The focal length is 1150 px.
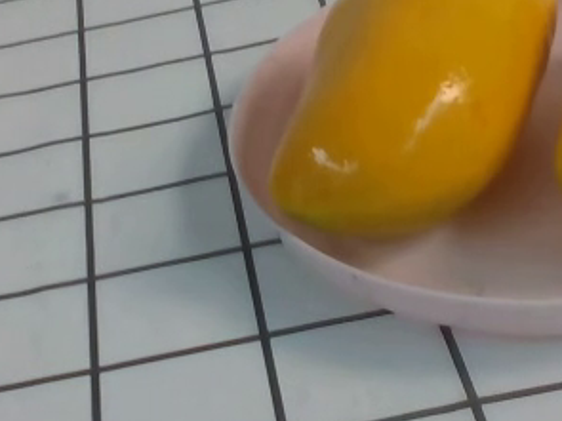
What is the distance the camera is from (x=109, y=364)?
0.313m

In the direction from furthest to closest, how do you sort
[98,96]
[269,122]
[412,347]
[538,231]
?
[98,96]
[269,122]
[538,231]
[412,347]

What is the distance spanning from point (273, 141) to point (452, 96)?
2.79 inches

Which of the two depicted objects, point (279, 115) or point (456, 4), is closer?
point (456, 4)

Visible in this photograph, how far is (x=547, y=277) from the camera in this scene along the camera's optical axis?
31.4 cm

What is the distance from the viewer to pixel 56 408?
0.303 m

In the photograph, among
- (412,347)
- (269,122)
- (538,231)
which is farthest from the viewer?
(269,122)

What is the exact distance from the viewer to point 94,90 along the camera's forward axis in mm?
428

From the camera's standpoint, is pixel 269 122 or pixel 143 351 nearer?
pixel 143 351

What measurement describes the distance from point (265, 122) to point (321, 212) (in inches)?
2.37

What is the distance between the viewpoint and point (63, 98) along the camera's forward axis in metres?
0.427

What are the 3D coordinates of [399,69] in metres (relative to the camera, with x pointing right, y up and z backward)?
(0.031, 0.037, -0.308)

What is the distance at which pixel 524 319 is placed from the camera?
0.283m

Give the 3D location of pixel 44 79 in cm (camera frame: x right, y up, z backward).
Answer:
(-9.0, 5.0, -44.0)

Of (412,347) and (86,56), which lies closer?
(412,347)

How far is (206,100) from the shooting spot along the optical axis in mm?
411

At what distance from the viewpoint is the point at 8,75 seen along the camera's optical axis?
1.460 feet

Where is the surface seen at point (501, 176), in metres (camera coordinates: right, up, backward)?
(0.066, 0.010, -0.350)

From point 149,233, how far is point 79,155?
0.182 ft

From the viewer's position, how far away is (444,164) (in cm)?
30.7

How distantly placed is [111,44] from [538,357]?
22.9 cm

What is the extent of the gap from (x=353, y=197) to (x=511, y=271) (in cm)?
4.9

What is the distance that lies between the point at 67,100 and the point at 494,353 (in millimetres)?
201
